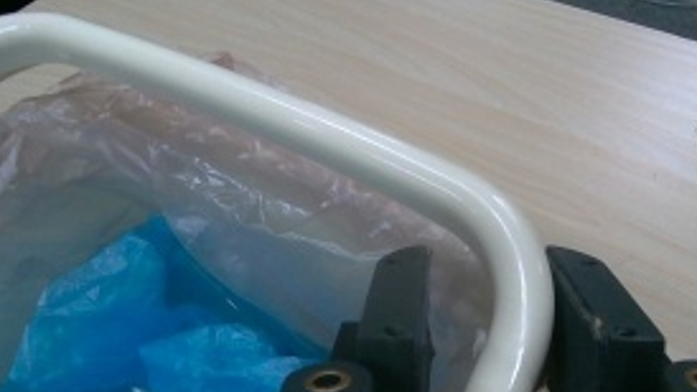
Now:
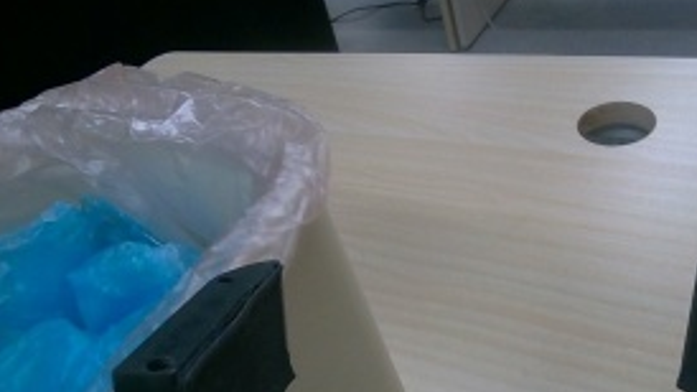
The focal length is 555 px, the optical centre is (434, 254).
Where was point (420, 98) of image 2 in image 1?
[514, 57]
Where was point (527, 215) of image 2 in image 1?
[635, 253]
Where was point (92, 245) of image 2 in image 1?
[174, 312]
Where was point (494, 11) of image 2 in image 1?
out of view
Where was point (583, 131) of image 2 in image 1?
out of view
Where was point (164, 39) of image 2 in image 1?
out of view
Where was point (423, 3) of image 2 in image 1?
out of view
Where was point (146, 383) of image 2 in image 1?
on the gripper
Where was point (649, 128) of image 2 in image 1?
out of view
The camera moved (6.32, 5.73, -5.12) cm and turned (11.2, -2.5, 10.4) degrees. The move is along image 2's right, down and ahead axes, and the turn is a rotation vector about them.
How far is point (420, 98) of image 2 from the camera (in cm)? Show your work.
Match in image 1: (514, 57)
Lens distortion: small
Without the rotation = (514, 57) rotated by (-11.2, 2.5, -10.4) degrees = (508, 159)
Shift in x = 508 − 420 = 88 px
Pixels from centre = 508 − 434 = 74 px
Depth = (focal length × move right − pixels from centre × move ahead) ÷ shift = (555 × 6.32 − 74 × (-5.12)) ÷ 88 = (3507.6 − (-378.88)) ÷ 88 = 3886.48 ÷ 88 = 44.2 cm
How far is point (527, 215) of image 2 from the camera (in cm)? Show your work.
Match in image 1: (635, 253)
Lens distortion: small
Without the rotation = (635, 253) rotated by (-11.2, 2.5, -10.4) degrees = (672, 323)
Shift in x = 672 − 527 = 145 px
Pixels from centre = 672 − 434 = 238 px
Depth = (focal length × move right − pixels from centre × move ahead) ÷ shift = (555 × 6.32 − 238 × (-5.12)) ÷ 145 = (3507.6 − (-1218.56)) ÷ 145 = 4726.16 ÷ 145 = 32.6 cm
